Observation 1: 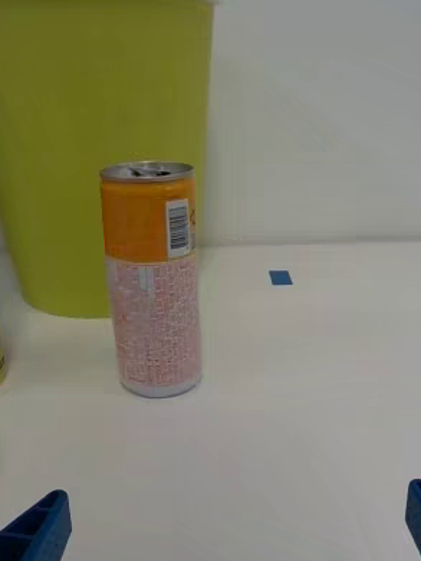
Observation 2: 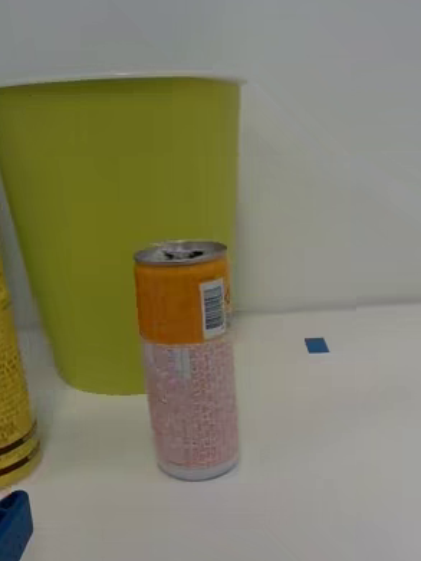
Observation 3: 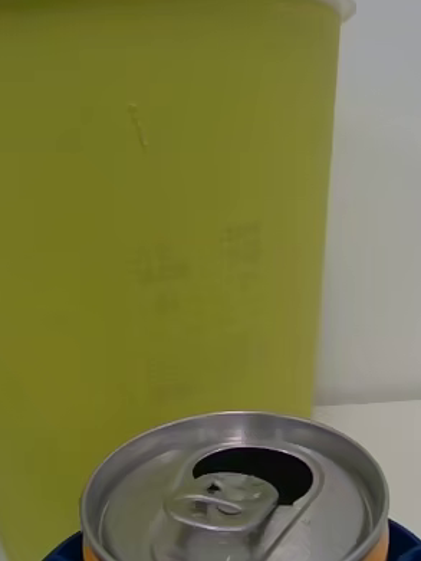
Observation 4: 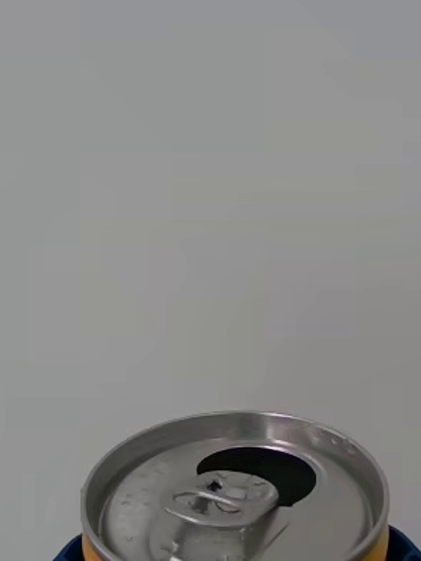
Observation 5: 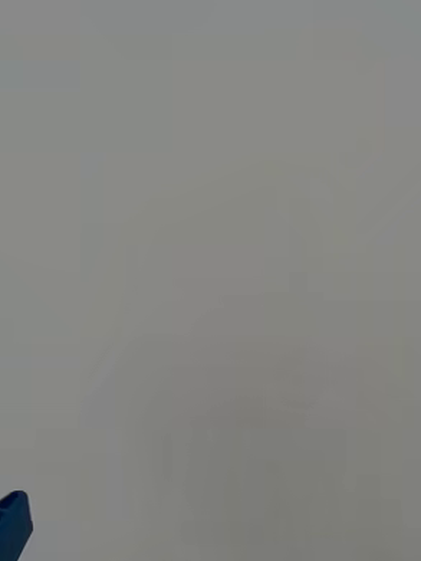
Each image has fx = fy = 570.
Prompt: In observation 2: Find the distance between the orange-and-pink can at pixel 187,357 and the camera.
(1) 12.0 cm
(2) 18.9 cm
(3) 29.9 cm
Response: 3

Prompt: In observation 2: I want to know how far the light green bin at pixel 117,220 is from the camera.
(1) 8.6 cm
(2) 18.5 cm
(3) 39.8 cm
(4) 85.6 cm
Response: 3

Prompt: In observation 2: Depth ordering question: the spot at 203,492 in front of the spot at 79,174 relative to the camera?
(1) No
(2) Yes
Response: 2

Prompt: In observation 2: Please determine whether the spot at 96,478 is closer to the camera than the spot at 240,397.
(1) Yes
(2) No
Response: 1

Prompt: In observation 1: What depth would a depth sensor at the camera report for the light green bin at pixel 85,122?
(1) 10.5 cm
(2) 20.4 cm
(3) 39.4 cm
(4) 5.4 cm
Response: 3

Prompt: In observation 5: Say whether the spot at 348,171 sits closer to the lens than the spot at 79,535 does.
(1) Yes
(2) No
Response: 1

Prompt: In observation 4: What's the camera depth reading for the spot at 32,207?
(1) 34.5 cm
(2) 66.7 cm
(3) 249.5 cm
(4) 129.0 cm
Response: 1

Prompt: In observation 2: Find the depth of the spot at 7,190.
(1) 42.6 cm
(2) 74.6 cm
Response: 1

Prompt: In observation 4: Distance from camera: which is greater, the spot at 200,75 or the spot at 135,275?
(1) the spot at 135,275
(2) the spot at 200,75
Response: 1

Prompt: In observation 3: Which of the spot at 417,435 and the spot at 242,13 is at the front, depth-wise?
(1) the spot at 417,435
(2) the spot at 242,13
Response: 2

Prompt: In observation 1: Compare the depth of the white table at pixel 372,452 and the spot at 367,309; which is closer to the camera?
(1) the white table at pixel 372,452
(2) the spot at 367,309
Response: 1

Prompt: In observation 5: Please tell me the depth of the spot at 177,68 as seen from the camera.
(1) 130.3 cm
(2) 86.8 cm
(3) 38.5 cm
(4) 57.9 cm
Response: 3

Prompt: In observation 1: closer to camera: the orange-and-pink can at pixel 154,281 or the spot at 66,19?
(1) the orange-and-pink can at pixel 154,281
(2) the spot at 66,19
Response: 1

